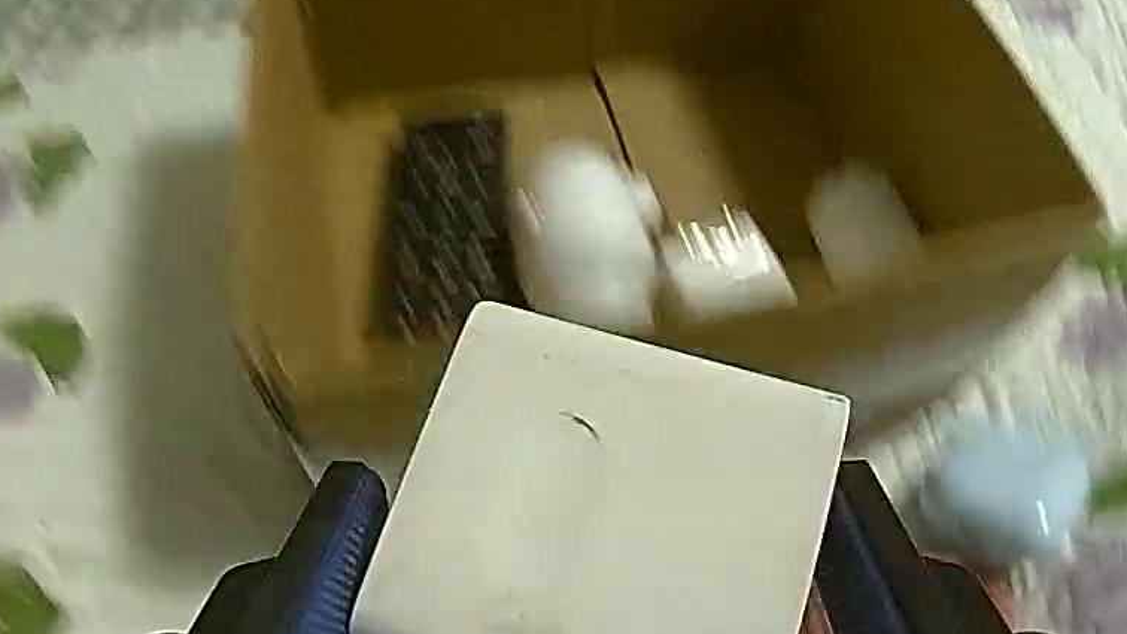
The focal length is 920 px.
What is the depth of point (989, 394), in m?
0.302
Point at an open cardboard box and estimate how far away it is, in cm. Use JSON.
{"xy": [989, 60], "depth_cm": 26.1}
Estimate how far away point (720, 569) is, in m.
0.100
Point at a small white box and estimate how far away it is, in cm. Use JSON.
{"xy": [723, 261], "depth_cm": 29.7}
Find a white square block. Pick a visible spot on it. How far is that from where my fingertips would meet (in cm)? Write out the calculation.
Where the fingertips would meet: pixel (595, 485), depth ≈ 13.1 cm
White square block: pixel (603, 524), depth ≈ 10.2 cm
Ahead = object depth - fingertip depth = 10.2 - 13.1 = -2.9 cm
Right of the fingertips ≈ 0.1 cm
Down from the fingertips ≈ -0.3 cm
Total distance = sqrt(ahead^2 + right^2 + down^2) = sqrt((-2.9)^2 + 0.1^2 + (-0.3)^2) = 2.9 cm
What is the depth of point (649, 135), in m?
0.363
